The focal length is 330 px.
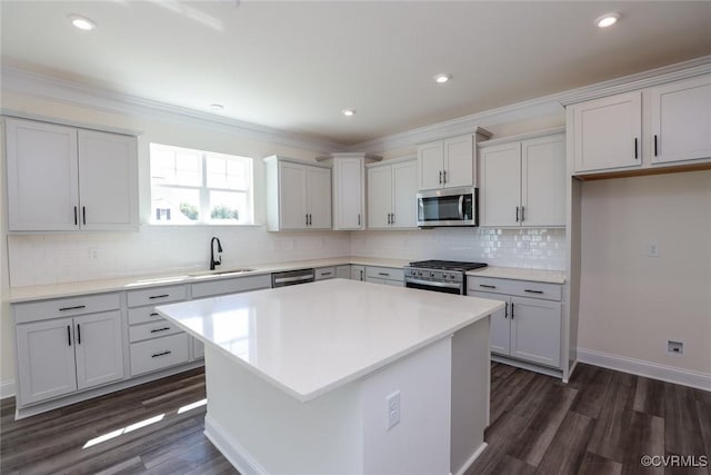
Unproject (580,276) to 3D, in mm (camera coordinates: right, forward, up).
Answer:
(2251, 3314, -389)

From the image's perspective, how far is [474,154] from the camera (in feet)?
12.0

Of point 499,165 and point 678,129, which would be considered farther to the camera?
point 499,165

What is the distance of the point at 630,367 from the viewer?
10.1 ft

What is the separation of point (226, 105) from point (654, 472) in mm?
4410

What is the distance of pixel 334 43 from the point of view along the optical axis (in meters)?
2.37

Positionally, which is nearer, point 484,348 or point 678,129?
point 484,348

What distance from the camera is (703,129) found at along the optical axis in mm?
2352

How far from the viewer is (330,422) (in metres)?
1.33

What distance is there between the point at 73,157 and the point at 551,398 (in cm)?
441

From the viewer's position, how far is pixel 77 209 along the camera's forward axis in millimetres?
2826

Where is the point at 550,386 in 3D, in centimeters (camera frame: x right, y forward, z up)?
(168, 285, -128)

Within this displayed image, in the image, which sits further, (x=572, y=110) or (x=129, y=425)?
(x=572, y=110)

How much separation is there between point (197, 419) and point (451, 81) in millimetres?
3470

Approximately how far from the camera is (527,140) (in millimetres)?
3359

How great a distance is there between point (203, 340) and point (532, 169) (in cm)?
329

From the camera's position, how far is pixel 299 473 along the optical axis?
1.51 meters

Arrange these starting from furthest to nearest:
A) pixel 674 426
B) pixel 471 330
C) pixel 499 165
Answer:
1. pixel 499 165
2. pixel 674 426
3. pixel 471 330

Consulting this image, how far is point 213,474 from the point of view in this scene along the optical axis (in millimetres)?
1862

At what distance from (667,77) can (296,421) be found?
342cm

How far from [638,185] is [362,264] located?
9.92 feet

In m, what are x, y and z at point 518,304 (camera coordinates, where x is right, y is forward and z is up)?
(1.56, 3.17, -0.64)

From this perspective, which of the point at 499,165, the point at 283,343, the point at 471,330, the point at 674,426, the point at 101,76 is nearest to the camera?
the point at 283,343
